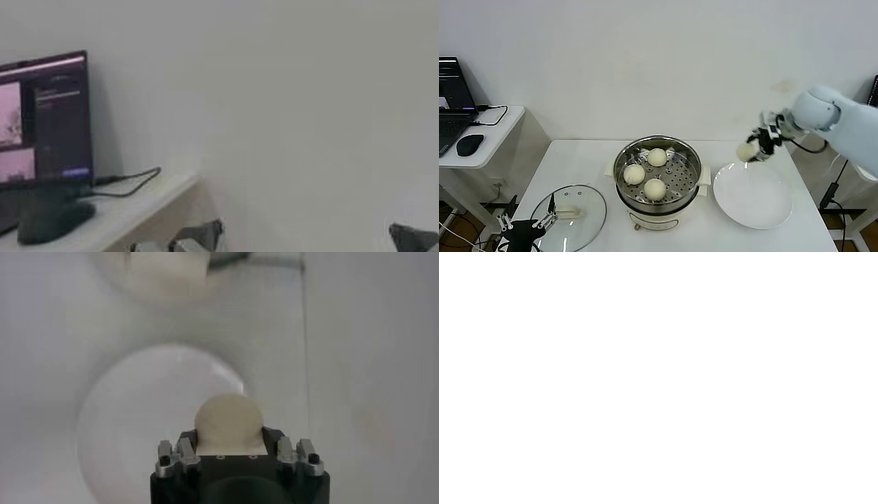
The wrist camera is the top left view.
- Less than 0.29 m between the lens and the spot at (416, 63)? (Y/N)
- N.
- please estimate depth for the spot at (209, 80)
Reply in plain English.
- That's 0.782 m.
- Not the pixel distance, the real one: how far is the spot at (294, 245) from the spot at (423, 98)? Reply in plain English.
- Close to 0.344 m.
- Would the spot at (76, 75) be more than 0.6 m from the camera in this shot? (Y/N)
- Y.
